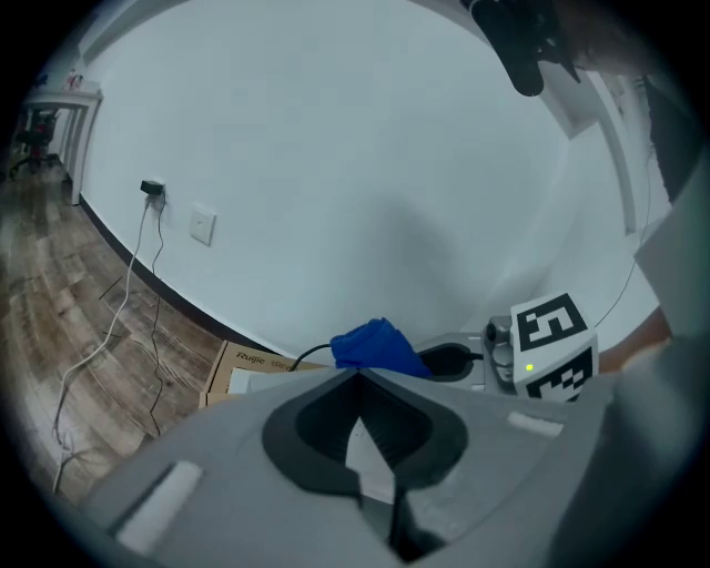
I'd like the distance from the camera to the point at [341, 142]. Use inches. It's roughly 12 inches from the lens.
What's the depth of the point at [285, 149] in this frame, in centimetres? It's roughly 31 centimetres from the lens.
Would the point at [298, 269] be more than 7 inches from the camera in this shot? yes
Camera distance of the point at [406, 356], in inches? 6 inches.
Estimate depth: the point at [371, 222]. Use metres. Depth: 0.38 metres.
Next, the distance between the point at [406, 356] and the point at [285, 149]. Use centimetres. About 47 centimetres apart.
